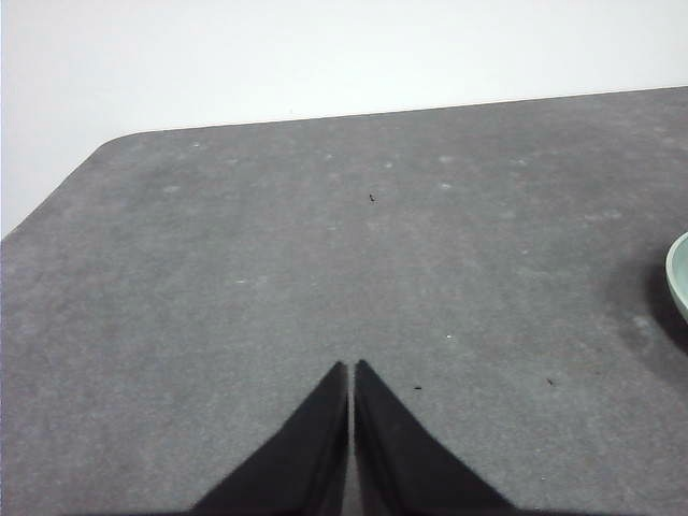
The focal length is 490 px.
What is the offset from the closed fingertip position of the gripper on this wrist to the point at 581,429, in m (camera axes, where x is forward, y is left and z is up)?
(0.119, -0.112, -0.055)

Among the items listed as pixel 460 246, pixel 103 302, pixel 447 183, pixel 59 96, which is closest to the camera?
pixel 103 302

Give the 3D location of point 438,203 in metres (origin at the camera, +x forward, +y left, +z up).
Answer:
(0.456, -0.080, 0.051)

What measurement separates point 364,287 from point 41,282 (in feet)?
0.829

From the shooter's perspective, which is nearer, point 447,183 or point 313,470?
point 313,470

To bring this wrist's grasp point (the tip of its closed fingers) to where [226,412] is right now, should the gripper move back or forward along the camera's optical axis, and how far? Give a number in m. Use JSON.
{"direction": "forward", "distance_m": 0.141}

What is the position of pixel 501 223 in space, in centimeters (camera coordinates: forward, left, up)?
(41.8, -12.8, 3.0)

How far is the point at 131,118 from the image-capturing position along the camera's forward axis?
0.672 m

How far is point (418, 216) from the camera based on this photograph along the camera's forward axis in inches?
17.15

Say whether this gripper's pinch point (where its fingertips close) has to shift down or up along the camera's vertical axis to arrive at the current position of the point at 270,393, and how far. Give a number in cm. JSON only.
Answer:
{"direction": "down", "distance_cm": 4.6}

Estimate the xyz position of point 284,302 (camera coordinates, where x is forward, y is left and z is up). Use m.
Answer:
(0.342, 0.047, -0.031)

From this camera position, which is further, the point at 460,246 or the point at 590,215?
the point at 590,215

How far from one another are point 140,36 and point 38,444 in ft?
1.765

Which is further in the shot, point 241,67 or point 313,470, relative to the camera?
point 241,67

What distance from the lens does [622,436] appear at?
237 mm

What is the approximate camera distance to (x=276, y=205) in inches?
18.54

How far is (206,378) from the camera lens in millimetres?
286

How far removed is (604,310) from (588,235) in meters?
0.096

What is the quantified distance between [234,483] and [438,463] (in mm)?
31

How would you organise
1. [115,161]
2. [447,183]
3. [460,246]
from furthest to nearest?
[115,161], [447,183], [460,246]

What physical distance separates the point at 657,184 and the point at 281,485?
0.501 m

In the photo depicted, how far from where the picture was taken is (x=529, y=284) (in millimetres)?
343

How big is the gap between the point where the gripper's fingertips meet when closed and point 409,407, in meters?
0.147

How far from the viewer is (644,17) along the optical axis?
663 mm

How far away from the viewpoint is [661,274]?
344 millimetres

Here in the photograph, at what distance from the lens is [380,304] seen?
33.4cm

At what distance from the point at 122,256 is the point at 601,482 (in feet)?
1.213
